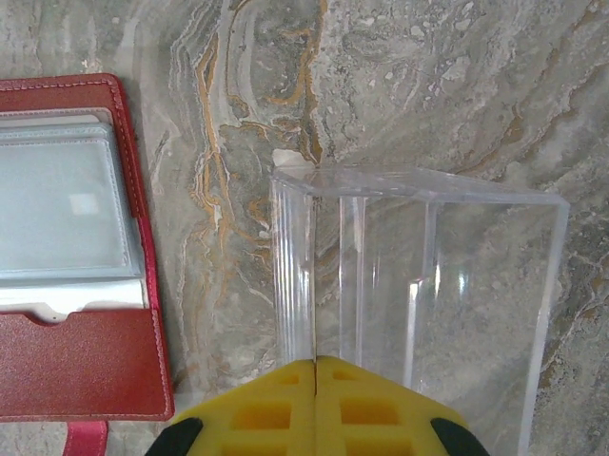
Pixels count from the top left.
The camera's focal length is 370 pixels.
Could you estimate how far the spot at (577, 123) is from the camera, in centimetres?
14.5 cm

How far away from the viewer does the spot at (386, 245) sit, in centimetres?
15.9 cm

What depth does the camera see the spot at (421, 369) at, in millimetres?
177 mm

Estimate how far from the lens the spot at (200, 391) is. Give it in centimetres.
18.6 cm

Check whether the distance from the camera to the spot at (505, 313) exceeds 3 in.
yes

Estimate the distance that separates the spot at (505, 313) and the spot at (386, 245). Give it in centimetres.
6.5 cm

